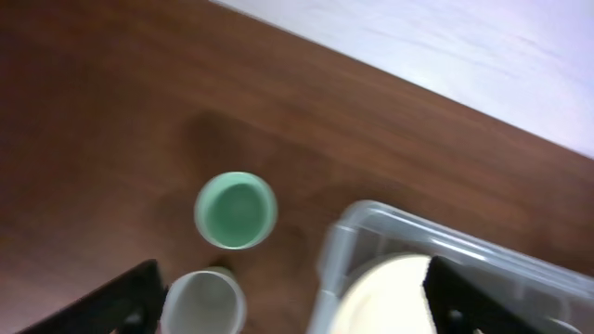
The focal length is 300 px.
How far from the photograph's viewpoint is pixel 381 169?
0.421 m

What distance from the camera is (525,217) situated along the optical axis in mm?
434

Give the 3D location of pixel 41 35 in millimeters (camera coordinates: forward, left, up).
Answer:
(398, 343, 176)

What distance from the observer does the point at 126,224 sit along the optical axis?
373 mm

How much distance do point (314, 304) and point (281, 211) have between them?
0.411 feet

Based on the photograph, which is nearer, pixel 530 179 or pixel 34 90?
pixel 34 90

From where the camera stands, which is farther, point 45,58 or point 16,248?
point 45,58

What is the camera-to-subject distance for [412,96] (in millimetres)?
443

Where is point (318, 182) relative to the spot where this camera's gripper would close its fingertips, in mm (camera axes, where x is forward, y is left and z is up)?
(314, -28, 14)

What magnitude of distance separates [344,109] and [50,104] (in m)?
0.389

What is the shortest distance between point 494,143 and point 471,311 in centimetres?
45.6

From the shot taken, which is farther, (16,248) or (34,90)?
(34,90)

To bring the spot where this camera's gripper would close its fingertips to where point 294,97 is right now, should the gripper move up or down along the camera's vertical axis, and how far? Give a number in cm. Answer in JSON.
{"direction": "up", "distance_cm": 13.2}

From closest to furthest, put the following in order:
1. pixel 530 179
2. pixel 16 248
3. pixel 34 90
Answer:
pixel 16 248 < pixel 34 90 < pixel 530 179

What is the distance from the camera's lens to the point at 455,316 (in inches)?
3.20

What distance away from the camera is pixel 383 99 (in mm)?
438

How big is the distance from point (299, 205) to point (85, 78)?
33.0cm

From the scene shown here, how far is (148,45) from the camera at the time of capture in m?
0.412

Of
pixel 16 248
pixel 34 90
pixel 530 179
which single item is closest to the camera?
pixel 16 248

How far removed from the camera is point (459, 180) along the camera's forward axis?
43.2 centimetres

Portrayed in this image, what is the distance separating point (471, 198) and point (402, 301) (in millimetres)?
182

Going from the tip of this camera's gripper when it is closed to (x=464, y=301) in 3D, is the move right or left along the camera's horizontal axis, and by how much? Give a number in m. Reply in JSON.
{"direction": "right", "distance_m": 0.043}

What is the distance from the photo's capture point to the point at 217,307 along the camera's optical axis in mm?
372

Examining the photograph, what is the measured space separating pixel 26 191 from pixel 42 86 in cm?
13.7

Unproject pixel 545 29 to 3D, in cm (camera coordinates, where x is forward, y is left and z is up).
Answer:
(35.1, -29.0, 16.3)

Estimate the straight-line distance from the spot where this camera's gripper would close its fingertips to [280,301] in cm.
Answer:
31.6

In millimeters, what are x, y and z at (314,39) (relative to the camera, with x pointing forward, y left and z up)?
(435, -23, 186)
